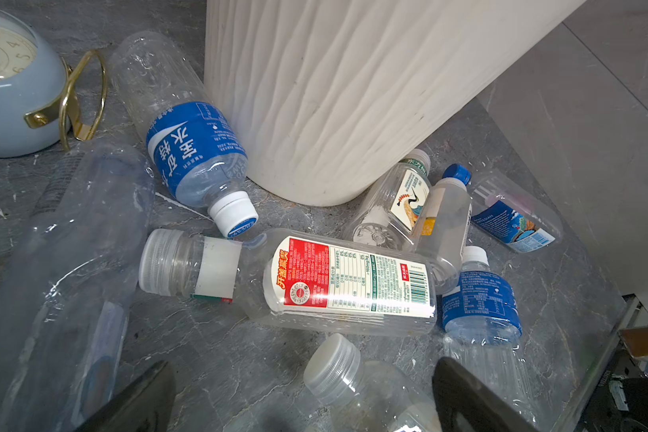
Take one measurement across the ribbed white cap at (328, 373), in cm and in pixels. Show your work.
True size ≈ 3.9 cm
Opposite edges: (311, 391), (355, 347)
Size in pixels = sqrt((355 - 311)^2 + (391 - 347)^2) = 62 px
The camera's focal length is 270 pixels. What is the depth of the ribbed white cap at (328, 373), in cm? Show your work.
Depth = focal length * true size / size in pixels = 270 * 3.9 / 62 = 17.0 cm
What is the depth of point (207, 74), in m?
0.236
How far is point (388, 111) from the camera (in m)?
0.177
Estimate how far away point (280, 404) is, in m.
0.190
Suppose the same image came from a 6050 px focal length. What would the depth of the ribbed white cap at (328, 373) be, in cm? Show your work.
Depth = focal length * true size / size in pixels = 6050 * 3.9 / 62 = 380.6 cm
